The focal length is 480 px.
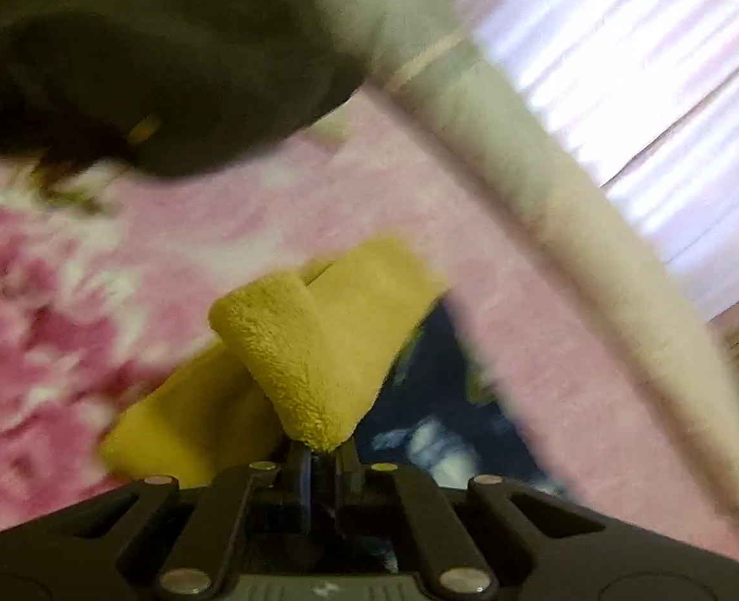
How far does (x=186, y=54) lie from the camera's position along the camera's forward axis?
0.771 ft

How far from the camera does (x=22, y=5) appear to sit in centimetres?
15.3

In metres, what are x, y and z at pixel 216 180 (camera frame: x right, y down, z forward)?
(-0.107, -0.087, 0.320)

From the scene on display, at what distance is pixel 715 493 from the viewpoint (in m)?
0.765

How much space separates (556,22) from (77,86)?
1763 mm

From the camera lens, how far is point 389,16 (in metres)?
0.612

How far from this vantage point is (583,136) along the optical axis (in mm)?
1626

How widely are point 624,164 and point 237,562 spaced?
1946mm

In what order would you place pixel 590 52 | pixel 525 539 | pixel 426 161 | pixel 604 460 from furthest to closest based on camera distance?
pixel 590 52 > pixel 426 161 > pixel 604 460 > pixel 525 539

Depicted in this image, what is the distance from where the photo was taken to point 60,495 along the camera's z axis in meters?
0.142

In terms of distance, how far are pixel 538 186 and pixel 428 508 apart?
67.1 centimetres

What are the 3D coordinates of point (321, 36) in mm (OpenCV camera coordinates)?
(-38, -233, 373)

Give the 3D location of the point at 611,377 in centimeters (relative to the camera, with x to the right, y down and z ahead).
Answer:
(37.5, 11.2, 66.5)

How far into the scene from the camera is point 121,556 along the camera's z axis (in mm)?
58

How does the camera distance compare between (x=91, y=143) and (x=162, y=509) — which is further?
(x=91, y=143)

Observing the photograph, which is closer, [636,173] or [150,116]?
[150,116]

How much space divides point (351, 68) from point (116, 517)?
15.31 inches

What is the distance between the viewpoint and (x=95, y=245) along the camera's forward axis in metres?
0.218

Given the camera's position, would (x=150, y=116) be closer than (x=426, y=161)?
Yes

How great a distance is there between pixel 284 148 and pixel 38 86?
0.249m

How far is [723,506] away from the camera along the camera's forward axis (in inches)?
30.57

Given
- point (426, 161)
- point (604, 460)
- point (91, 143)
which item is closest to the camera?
point (91, 143)

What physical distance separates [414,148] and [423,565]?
624 millimetres
